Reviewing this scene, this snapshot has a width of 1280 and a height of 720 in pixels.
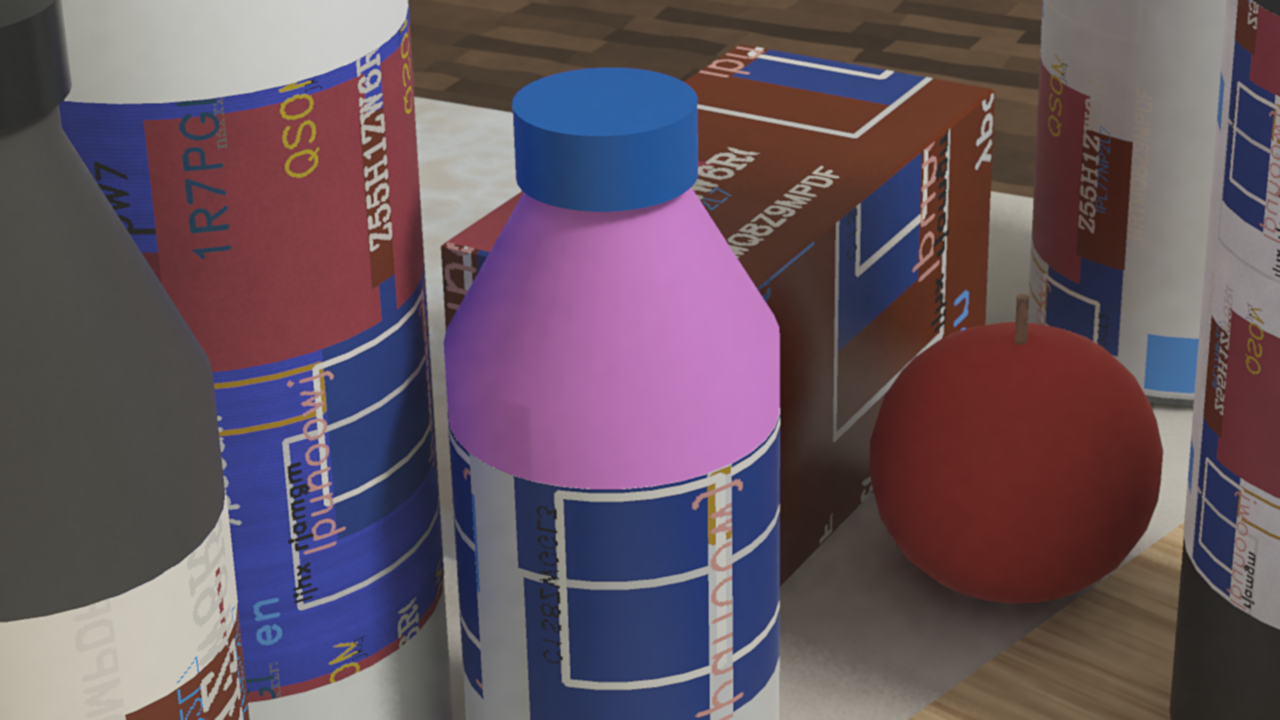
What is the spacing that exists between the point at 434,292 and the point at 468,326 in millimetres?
252

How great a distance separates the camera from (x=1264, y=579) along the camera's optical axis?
473 mm

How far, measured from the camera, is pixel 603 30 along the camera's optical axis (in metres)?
3.496

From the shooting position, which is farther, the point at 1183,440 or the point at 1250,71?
the point at 1183,440

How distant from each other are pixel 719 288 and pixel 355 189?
0.201 feet

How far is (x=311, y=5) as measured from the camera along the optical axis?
0.415m

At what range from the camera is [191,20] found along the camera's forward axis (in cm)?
40.6

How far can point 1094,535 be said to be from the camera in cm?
53.2

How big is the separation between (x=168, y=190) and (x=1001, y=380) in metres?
0.187

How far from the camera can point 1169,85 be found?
59.5cm

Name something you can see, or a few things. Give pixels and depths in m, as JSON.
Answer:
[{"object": "bottle", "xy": [614, 428], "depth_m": 0.433}]

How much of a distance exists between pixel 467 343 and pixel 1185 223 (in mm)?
224

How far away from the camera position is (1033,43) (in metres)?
3.420

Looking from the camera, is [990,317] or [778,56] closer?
[778,56]

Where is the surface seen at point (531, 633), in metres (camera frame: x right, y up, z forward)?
(-0.018, -0.046, 0.455)

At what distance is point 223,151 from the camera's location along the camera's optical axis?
0.416 metres

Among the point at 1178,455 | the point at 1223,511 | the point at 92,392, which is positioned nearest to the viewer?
the point at 92,392

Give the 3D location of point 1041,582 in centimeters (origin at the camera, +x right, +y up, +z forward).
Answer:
(8.0, -4.4, 53.7)
